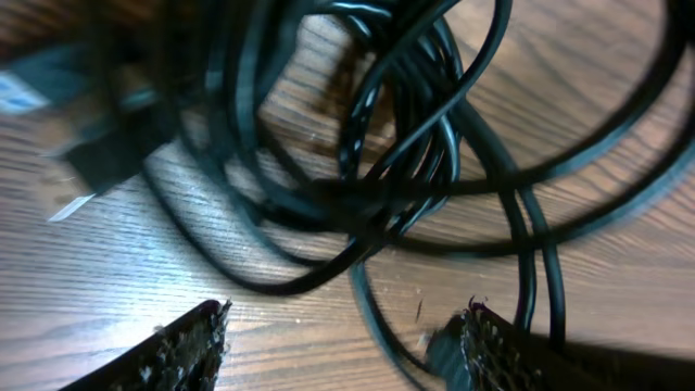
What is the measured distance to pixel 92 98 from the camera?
0.096 meters

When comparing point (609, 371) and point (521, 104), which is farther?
point (521, 104)

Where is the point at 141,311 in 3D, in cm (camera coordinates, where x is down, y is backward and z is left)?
(4.8, -14.7, 8.7)

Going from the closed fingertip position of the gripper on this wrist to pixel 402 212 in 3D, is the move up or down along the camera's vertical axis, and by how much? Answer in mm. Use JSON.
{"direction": "up", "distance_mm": 28}

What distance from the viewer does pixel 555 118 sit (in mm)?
156

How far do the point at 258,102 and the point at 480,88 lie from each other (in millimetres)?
84

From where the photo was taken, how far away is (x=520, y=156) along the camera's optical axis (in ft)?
0.535

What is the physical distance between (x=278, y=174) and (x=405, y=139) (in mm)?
46

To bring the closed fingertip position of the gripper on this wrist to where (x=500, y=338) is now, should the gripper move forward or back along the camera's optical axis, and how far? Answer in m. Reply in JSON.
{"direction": "back", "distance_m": 0.020}

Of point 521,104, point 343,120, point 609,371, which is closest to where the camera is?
point 609,371

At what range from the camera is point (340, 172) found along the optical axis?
13.6 centimetres

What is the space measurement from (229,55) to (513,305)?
235 millimetres

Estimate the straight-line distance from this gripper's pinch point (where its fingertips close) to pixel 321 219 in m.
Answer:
0.045

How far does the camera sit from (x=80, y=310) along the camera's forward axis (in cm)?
13.8

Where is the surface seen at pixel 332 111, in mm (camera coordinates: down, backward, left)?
(-30, -123, 5)

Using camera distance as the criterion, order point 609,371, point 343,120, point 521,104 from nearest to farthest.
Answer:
point 609,371, point 343,120, point 521,104

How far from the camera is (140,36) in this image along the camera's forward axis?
0.309 feet

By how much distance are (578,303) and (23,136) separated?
13.20 inches

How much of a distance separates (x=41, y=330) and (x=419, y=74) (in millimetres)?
172

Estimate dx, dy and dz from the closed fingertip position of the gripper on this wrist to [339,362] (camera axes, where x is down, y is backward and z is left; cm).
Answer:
(6.8, -12.0, 0.5)

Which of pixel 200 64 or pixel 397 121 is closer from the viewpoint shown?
pixel 200 64

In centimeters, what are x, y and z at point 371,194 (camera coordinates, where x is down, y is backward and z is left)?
(-0.1, -12.6, -0.8)

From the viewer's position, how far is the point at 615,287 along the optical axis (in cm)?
27.5

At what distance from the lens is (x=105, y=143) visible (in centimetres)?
10.0

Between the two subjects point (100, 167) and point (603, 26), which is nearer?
point (100, 167)

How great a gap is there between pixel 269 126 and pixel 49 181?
69 mm

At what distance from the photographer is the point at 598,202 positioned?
203 millimetres
